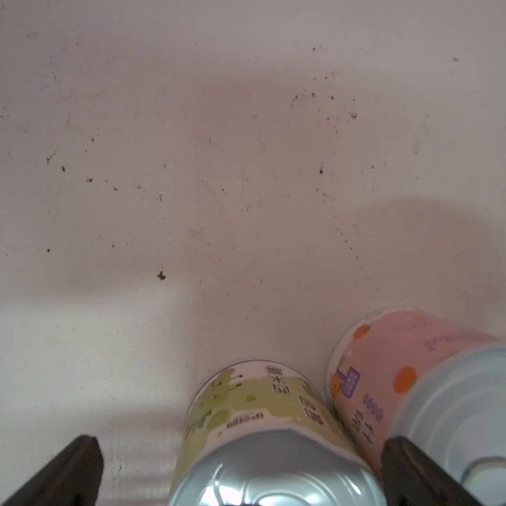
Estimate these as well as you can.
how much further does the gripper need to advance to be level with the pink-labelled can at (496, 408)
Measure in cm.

1.0 cm.

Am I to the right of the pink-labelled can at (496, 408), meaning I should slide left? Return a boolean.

False

